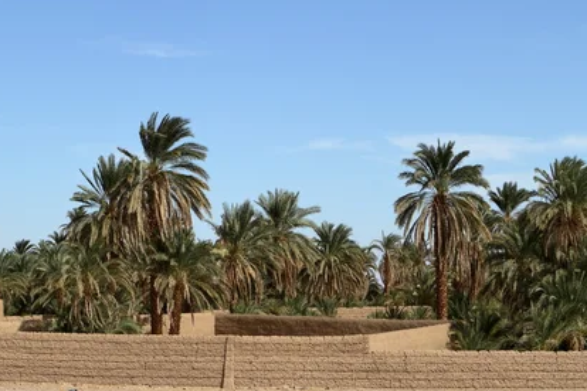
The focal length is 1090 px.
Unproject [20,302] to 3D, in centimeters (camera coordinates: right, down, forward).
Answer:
(-1284, 503, 5085)

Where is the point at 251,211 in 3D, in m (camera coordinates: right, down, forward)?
(-1.90, 0.74, 49.56)

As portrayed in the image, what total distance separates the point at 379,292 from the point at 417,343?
133 ft

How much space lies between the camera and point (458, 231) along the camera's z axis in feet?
129

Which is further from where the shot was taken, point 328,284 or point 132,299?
point 328,284

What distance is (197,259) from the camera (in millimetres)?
34391

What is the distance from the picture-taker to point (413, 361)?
27.3 metres

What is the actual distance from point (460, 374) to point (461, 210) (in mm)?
12897

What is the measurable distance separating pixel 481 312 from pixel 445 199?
6431mm

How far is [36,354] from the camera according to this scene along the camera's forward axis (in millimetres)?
28229

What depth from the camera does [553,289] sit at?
33.9 meters

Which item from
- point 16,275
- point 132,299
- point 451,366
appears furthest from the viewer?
point 16,275

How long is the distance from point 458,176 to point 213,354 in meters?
15.1

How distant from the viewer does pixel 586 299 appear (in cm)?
3193

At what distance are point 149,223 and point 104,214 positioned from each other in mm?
2515

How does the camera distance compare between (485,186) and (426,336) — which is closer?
(426,336)

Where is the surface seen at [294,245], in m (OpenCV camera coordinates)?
(0.03, 2.41, 52.35)

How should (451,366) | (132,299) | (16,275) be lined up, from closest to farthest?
(451,366), (132,299), (16,275)

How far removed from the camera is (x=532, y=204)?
39659 mm

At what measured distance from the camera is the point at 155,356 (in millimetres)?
27788

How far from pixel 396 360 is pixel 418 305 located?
20.4 metres

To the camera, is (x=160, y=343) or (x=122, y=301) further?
(x=122, y=301)

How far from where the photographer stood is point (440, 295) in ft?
129
